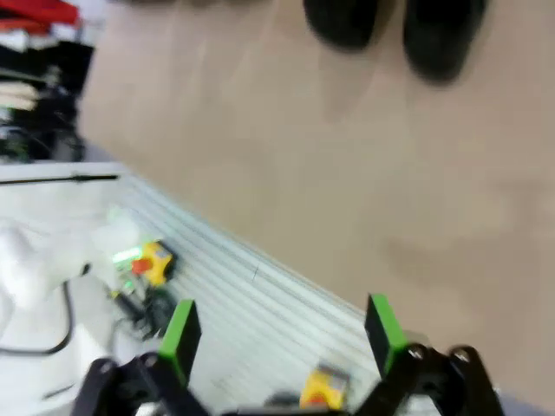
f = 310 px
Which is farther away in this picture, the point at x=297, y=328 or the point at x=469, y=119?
point at x=297, y=328

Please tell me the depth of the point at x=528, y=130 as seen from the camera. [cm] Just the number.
25.4

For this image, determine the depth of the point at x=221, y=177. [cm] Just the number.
46.9

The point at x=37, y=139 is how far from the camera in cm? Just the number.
237.3

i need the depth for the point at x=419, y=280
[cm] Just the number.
33.9

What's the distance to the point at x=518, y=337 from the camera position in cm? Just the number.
27.8

